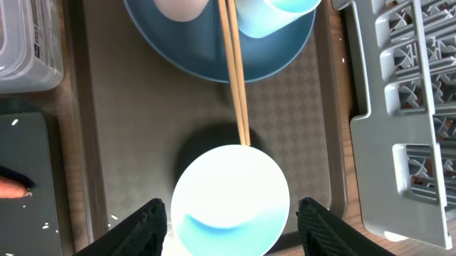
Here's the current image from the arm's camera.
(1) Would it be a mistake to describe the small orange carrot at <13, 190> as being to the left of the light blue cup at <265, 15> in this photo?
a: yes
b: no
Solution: b
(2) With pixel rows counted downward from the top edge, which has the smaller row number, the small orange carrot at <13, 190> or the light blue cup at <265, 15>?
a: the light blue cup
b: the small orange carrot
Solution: a
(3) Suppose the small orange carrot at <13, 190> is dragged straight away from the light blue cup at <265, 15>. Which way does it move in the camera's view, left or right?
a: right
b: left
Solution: b
